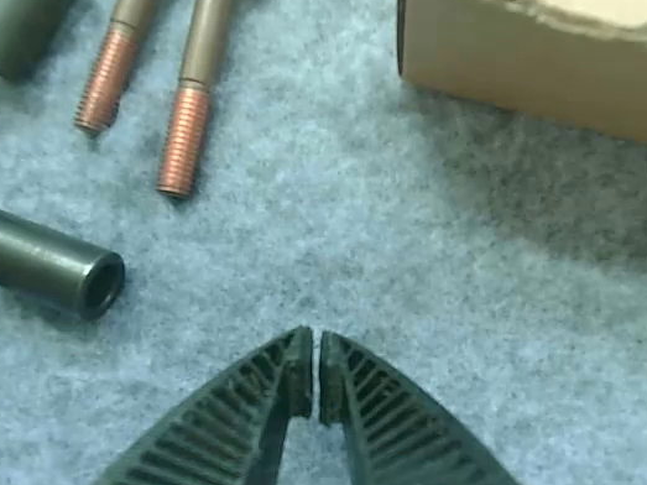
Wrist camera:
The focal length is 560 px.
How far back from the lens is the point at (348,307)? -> About 13.9 cm
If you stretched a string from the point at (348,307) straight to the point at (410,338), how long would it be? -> About 1.7 cm
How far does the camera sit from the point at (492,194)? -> About 13.8 cm
